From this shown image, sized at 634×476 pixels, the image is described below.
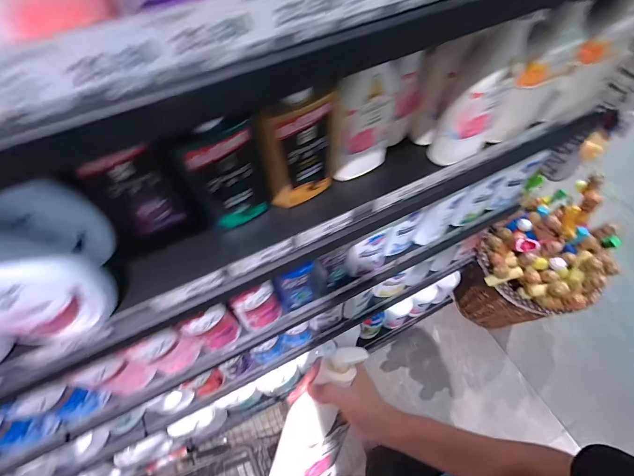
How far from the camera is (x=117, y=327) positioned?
414mm

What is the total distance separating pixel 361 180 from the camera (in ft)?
2.084

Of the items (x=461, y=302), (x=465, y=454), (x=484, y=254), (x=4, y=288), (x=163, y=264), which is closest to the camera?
(x=4, y=288)

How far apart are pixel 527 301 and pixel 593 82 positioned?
750 mm

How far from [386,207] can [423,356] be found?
1.166 meters

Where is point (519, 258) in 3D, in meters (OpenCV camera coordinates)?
(0.717, 0.074, 1.115)

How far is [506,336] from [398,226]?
1.182m

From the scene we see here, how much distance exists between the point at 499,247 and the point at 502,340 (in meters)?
0.614

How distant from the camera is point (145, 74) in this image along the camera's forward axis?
20.3 cm

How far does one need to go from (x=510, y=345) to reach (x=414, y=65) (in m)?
1.482

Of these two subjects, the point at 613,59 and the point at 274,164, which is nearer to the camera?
the point at 274,164

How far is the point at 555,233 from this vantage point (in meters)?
1.108

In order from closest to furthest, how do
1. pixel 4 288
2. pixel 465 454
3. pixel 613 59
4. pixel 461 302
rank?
pixel 4 288, pixel 465 454, pixel 613 59, pixel 461 302

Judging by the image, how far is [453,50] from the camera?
45.7 cm

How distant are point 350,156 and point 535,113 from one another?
1.226 ft

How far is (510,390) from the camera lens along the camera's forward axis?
4.392ft

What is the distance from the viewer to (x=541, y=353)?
1.470m

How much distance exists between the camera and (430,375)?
55.37 inches

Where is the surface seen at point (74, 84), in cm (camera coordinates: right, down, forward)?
(-14.1, -9.0, 18.4)

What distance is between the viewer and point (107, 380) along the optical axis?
56.0cm

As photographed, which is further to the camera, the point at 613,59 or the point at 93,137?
the point at 613,59

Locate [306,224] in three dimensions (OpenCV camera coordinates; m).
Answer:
(-0.019, -0.026, 0.593)

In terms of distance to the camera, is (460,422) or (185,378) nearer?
(185,378)
